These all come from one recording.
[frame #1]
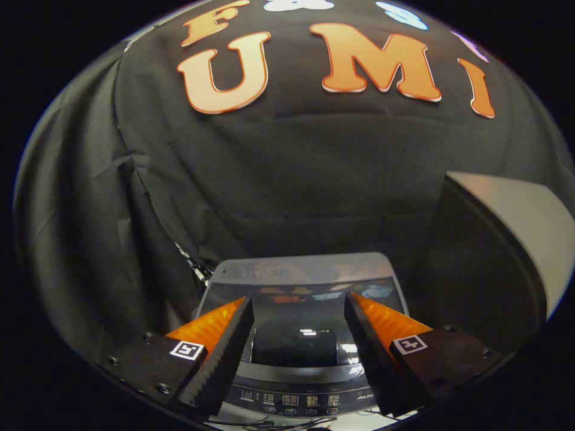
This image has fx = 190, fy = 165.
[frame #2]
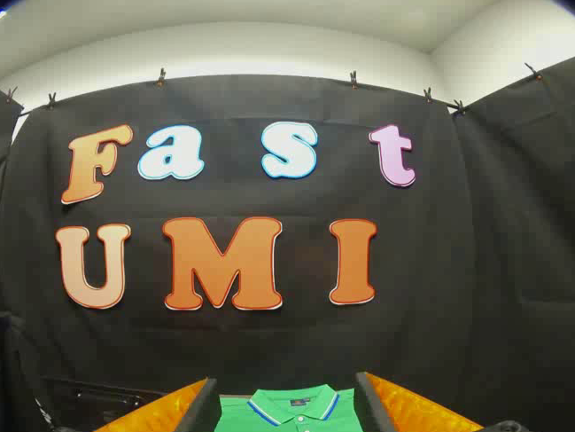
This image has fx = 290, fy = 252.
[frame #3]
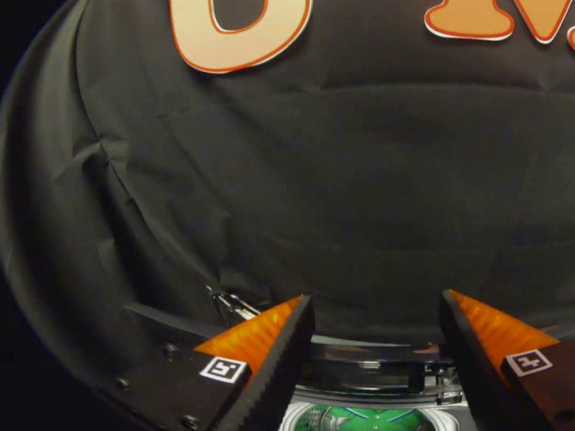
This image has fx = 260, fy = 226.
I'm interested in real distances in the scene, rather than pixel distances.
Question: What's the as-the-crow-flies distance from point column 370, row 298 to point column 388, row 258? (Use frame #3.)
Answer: about 18.7 cm

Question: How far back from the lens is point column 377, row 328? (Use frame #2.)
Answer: about 86.9 cm

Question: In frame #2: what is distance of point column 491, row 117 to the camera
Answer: about 98.1 cm

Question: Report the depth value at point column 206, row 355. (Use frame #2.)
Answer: about 77.6 cm

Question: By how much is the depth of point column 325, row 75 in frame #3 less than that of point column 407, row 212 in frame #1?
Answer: 23.5 cm

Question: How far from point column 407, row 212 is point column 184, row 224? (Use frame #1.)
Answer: about 83.1 cm

